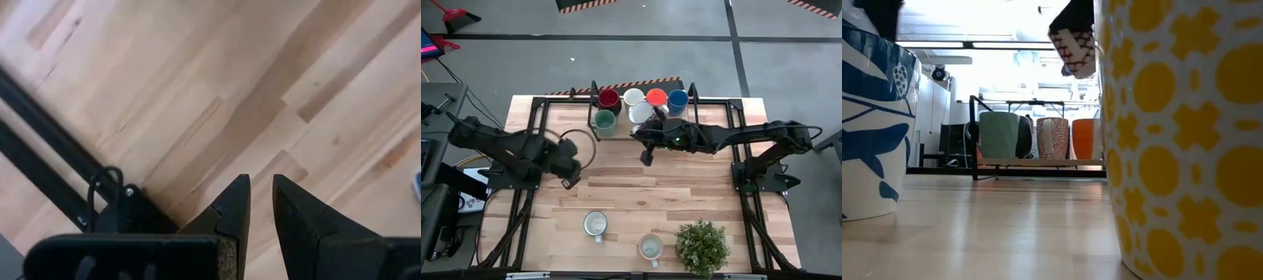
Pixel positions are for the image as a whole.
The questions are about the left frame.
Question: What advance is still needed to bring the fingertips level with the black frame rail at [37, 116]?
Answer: 21.2 centimeters

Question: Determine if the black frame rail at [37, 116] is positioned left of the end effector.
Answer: yes

